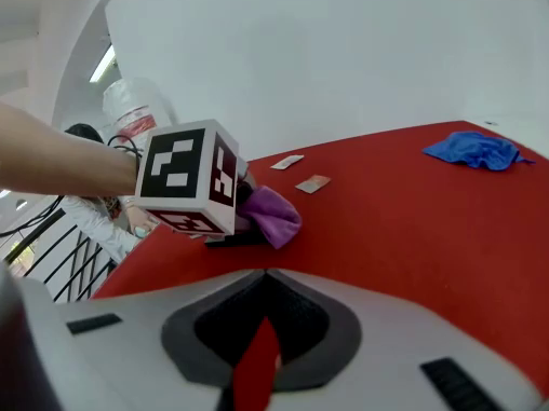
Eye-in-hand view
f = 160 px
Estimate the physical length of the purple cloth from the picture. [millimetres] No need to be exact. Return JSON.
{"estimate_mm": 90}
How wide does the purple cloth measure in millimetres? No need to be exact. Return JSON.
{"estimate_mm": 58}
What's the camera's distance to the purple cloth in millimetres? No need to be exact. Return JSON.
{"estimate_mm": 251}
